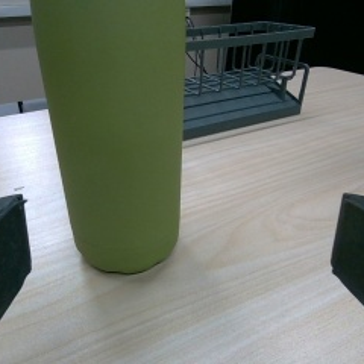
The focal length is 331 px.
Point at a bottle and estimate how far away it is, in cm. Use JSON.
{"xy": [114, 129], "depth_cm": 15.3}
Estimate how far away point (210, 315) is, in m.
0.177
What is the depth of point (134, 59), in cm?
13.8
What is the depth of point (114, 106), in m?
0.147
